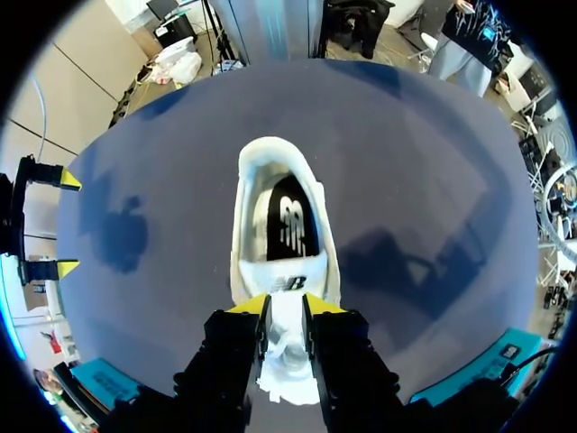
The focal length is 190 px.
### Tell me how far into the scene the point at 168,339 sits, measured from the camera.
approximately 22.0 cm

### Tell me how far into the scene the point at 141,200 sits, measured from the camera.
approximately 25.6 cm

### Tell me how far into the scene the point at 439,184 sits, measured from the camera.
approximately 22.0 cm

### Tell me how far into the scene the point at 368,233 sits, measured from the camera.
approximately 22.1 cm

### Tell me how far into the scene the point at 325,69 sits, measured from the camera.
approximately 26.1 cm

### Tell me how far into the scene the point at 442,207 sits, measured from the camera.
approximately 21.5 cm

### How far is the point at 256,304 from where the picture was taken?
approximately 9.8 cm

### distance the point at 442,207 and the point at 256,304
approximately 28.4 cm

